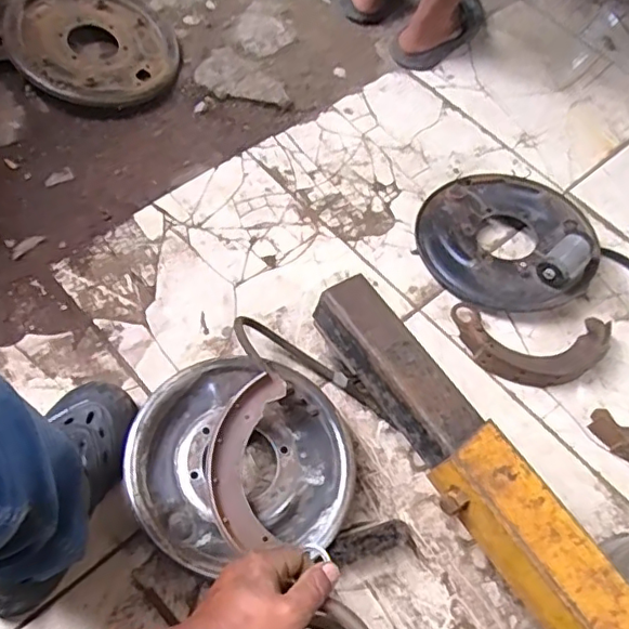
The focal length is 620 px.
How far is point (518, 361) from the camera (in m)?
0.891
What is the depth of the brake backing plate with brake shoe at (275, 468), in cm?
75.2
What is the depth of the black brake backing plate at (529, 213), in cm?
98.5
